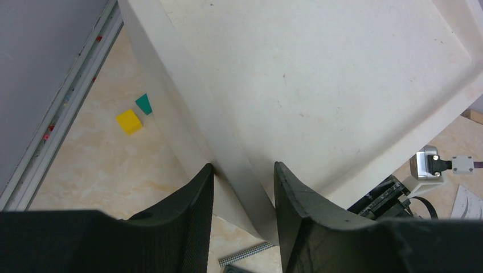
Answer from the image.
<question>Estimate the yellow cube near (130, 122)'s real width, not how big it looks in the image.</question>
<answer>Approximately 2.6 centimeters.</answer>
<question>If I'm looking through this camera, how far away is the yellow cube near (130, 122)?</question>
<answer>Approximately 34.6 centimeters.</answer>
